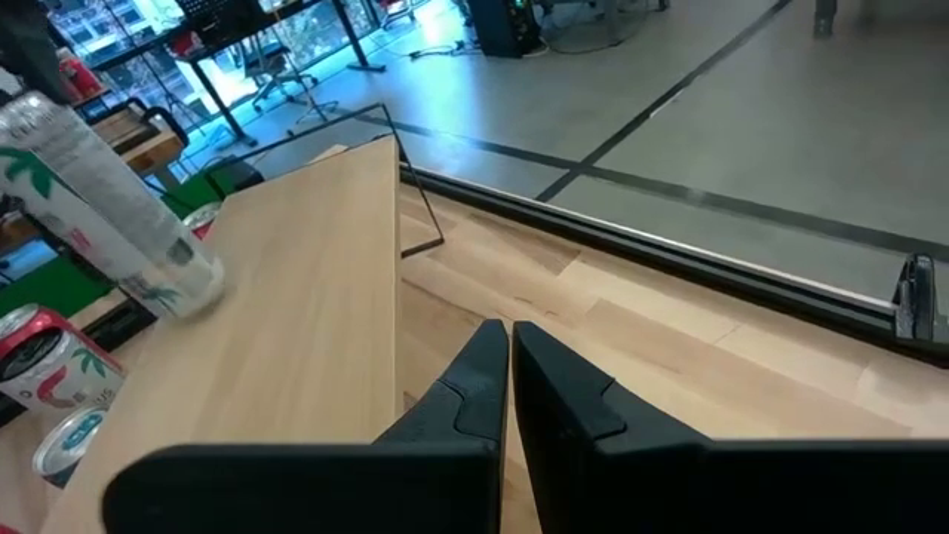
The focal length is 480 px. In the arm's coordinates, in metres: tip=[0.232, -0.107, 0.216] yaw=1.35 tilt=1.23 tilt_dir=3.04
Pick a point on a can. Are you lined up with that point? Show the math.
Can: pixel (111, 195)
Where the gripper would land if it went straight down: below the picture
Offset right in the picture ~ -0.224 m
Offset up in the picture ~ 0.156 m
Picture right, in the arm's axes = (cos(yaw), sin(yaw)) = (cos(1.35), sin(1.35)) = (0.219, 0.976)
Picture up, in the arm's axes = (-sin(yaw), cos(yaw)) = (-0.976, 0.219)
Move = offset right * picture right + offset up * picture up = -0.224 * (0.219, 0.976) + 0.156 * (-0.976, 0.219) = (-0.201, -0.184) m
Goal = tip + move = (0.232, -0.107) + (-0.201, -0.184) = (0.031, -0.291) m
Distance to move = sqrt((-0.201)**2 + (-0.184)**2) = 0.273 m
Lined up (within 0.02 m)? 0.273 >= 0.02, so no
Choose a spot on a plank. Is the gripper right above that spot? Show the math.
Plank: pixel (283, 327)
Where the gripper would land if it went straight down: below the picture
Offset right in the picture ~ -0.157 m
Offset up in the picture ~ 0.120 m
Picture right, in the arm's axes = (cos(yaw), sin(yaw)) = (cos(1.35), sin(1.35)) = (0.219, 0.976)
Picture up, in the arm's axes = (-sin(yaw), cos(yaw)) = (-0.976, 0.219)
Move = offset right * picture right + offset up * picture up = -0.157 * (0.219, 0.976) + 0.120 * (-0.976, 0.219) = (-0.152, -0.127) m
Goal = tip + move = (0.232, -0.107) + (-0.152, -0.127) = (0.080, -0.234) m
Distance to move = sqrt((-0.152)**2 + (-0.127)**2) = 0.198 m
Lined up (within 0.02 m)? 0.198 >= 0.02, so no
